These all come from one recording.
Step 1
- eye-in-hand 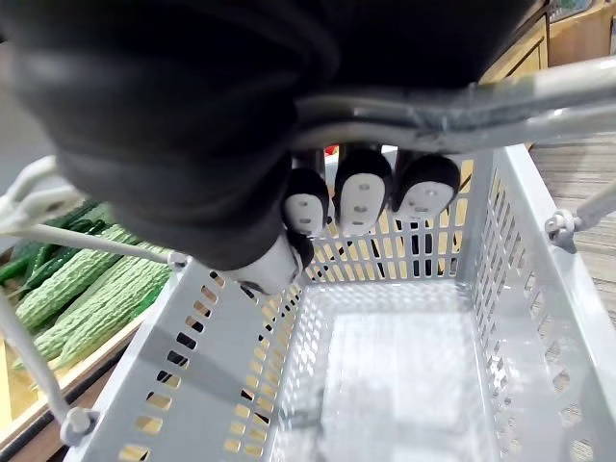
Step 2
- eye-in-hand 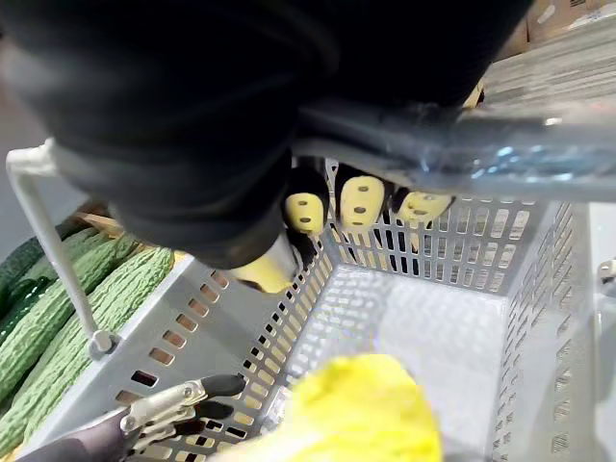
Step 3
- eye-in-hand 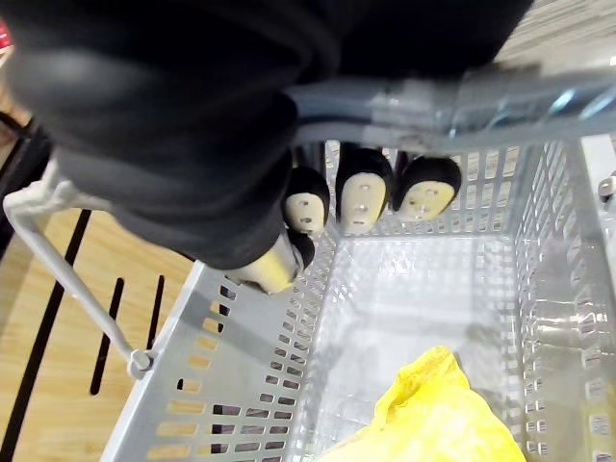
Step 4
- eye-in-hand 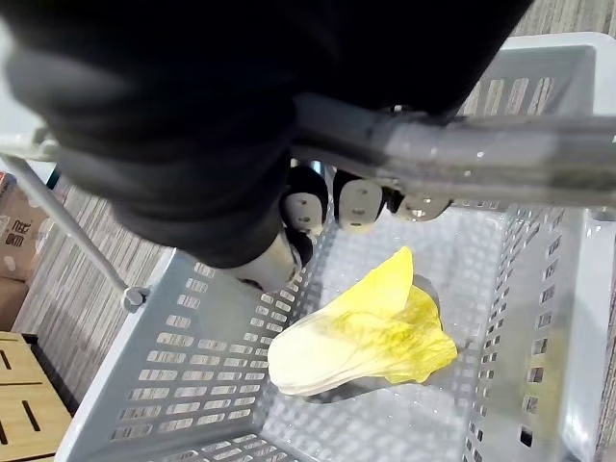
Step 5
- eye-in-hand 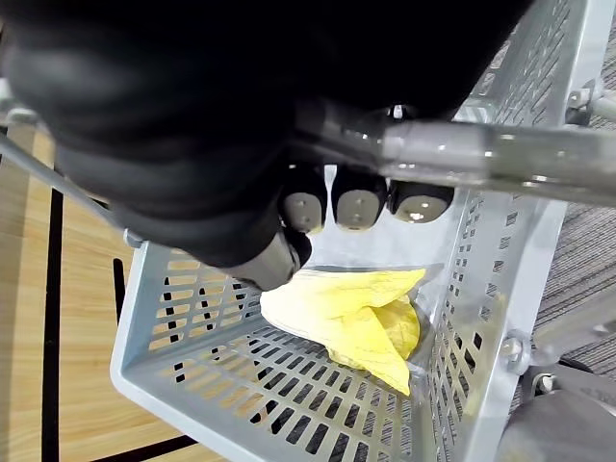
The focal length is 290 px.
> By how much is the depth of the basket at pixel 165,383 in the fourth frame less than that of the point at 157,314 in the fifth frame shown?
6.2 centimeters.
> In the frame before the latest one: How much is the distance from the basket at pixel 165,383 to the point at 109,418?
3.9 centimeters.
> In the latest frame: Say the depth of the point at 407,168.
6.8 centimeters.
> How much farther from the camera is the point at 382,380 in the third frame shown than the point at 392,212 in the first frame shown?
20.0 centimeters.
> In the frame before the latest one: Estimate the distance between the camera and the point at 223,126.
4.9 centimeters.
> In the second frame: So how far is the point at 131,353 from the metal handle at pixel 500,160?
24.0 centimeters.
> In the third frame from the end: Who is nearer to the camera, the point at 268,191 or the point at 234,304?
The point at 268,191.
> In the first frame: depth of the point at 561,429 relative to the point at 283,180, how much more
4.8 centimeters.
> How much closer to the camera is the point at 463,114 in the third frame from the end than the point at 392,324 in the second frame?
29.8 centimeters.
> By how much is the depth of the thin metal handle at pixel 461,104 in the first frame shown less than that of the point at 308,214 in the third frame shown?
3.6 centimeters.
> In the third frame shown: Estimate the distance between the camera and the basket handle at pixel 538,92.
5.3 centimeters.
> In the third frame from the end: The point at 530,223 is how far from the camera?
25.0 centimeters.
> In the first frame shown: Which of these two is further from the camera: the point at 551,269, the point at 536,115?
The point at 551,269.
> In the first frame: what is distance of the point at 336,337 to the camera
35.5 centimeters.
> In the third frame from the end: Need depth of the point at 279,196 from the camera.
7.5 centimeters.
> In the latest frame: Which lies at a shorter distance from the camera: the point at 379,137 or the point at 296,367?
The point at 379,137.
